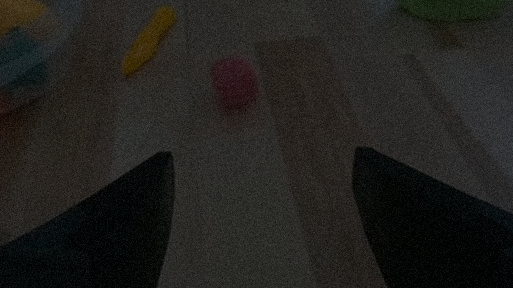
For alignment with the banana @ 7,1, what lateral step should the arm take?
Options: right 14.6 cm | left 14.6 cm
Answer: left 14.6 cm
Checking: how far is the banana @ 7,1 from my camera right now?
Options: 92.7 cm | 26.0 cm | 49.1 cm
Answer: 26.0 cm
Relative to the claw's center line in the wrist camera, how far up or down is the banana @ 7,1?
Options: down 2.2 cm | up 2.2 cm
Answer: up 2.2 cm
